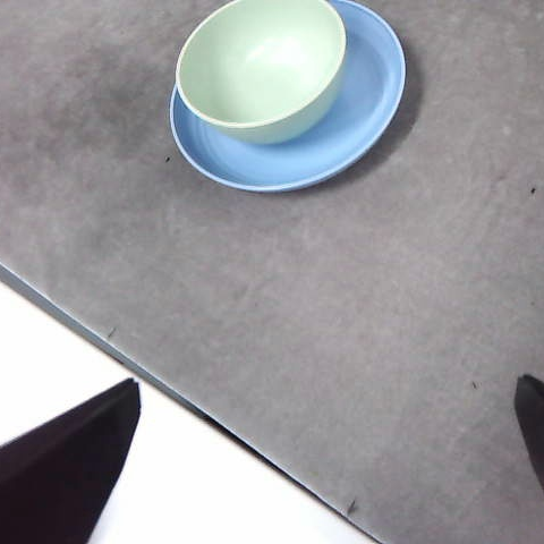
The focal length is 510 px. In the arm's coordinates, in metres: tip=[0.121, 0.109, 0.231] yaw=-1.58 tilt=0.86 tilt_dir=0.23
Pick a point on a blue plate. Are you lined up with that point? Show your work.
Blue plate: at (304, 161)
Where the gripper would land if it went straight down: (417, 471)
Offset right in the image ≈ -0.071 m
Offset up in the image ≈ 0.230 m
Image right, in the arm's axes = (cos(yaw), sin(yaw)) = (cos(-1.58), sin(-1.58)) = (-0.009, -1.000)
Image up, in the arm's axes = (-sin(yaw), cos(yaw)) = (1.000, -0.009)
Move = offset right × image right + offset up × image up = -0.071 × (-0.009, -1.000) + 0.230 × (1.000, -0.009) = (0.231, 0.069) m
New position = tip + move = (0.121, 0.109) + (0.231, 0.069) = (0.352, 0.178) m
Length of the move = √(0.231² + 0.069²) = 0.241 m
Lined up (within 0.02 m)? 0.241 ≥ 0.02, so no
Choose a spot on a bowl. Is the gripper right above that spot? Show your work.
Bowl: at (258, 67)
Where the gripper would land if it went straight down: (417, 471)
Offset right in the image ≈ -0.110 m
Offset up in the image ≈ 0.328 m
Image right, in the arm's axes = (cos(yaw), sin(yaw)) = (cos(-1.58), sin(-1.58)) = (-0.009, -1.000)
Image up, in the arm's axes = (-sin(yaw), cos(yaw)) = (1.000, -0.009)
Move = offset right × image right + offset up × image up = -0.110 × (-0.009, -1.000) + 0.328 × (1.000, -0.009) = (0.329, 0.107) m
New position = tip + move = (0.121, 0.109) + (0.329, 0.107) = (0.450, 0.216) m
Length of the move = √(0.329² + 0.107²) = 0.346 m
Lined up (within 0.02 m)? 0.346 ≥ 0.02, so no
